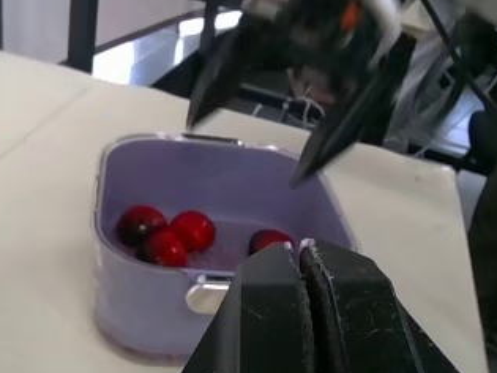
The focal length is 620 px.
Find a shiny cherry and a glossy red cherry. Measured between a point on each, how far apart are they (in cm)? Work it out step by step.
Shiny cherry: at (163, 247), depth ≈ 37.4 cm
Glossy red cherry: at (141, 218), depth ≈ 38.7 cm
Offset across the image ≈ 2.3 cm
Depth offset = 38.7 − 37.4 = 1.3 cm
Total distance = √(offset across the image² + depth offset²) = √(2.3² + 1.3²) = 2.6 cm
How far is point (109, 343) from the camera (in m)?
0.344
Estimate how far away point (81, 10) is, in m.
1.205
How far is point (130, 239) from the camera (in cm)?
38.7
